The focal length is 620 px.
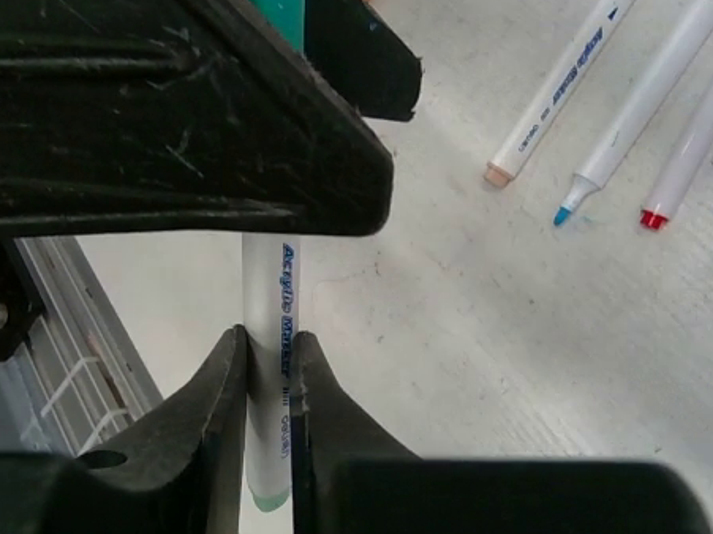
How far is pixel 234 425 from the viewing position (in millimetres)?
106

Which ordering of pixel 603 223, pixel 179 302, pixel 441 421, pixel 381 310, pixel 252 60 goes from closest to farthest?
pixel 252 60 → pixel 603 223 → pixel 441 421 → pixel 381 310 → pixel 179 302

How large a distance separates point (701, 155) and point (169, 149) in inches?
8.40

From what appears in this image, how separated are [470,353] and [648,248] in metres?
0.081

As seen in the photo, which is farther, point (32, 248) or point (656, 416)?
point (32, 248)

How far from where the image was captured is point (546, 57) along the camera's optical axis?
273 millimetres

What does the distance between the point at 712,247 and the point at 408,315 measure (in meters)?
0.122

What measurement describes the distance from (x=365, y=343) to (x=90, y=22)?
0.235 m

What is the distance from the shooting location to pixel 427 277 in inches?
11.37

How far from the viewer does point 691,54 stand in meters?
0.241

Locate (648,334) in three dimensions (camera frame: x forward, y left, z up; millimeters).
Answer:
(241, -109, -25)

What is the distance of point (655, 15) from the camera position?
0.831 feet

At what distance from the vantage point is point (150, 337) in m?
0.379

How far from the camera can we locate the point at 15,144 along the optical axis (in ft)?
0.289

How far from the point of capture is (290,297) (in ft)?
0.442

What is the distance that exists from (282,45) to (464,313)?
209mm

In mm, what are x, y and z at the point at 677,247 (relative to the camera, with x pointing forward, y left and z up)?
(240, -118, 7)

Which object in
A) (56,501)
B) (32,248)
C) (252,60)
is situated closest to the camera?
(56,501)

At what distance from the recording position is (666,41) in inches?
9.52

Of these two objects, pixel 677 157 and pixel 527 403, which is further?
pixel 527 403

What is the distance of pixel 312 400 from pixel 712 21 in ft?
0.735

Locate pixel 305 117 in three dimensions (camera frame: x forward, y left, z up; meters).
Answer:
(0.085, 0.007, 0.020)

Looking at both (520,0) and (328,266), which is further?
(328,266)
